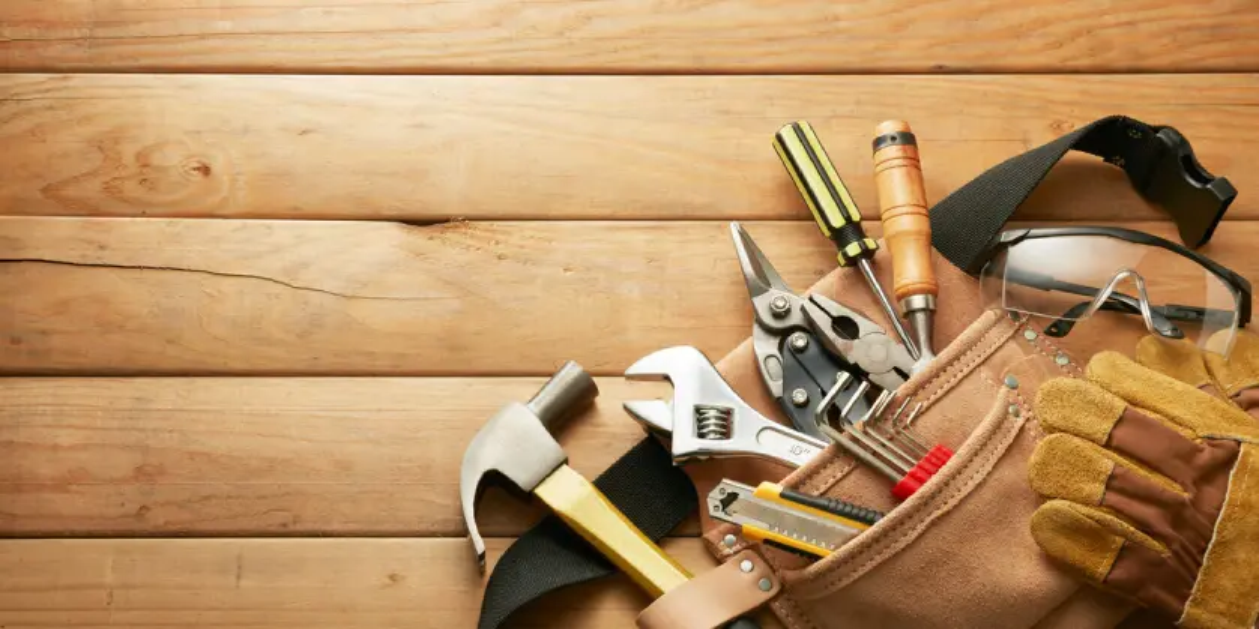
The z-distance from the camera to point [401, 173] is one hundred eight centimetres.
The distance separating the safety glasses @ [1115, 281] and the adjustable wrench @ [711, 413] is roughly twenty-four centimetres.
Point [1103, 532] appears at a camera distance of ninety-two centimetres.
